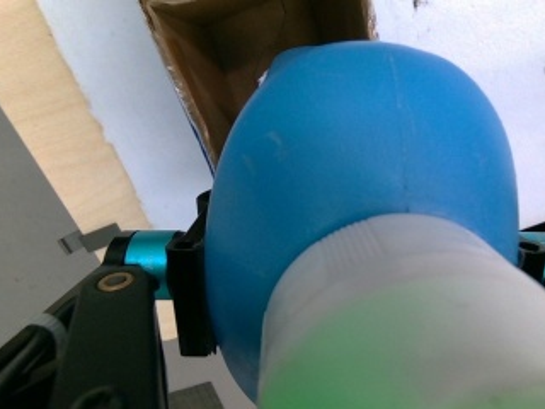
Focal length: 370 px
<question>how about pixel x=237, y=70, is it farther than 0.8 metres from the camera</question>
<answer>no</answer>
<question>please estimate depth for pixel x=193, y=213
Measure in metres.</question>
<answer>0.392</answer>
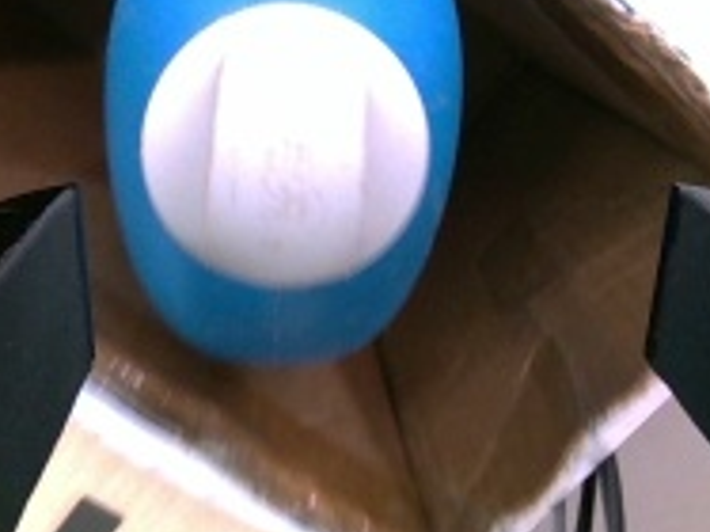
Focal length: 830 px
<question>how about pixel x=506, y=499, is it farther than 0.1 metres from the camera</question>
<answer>yes</answer>
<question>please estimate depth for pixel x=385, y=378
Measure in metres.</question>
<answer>0.222</answer>
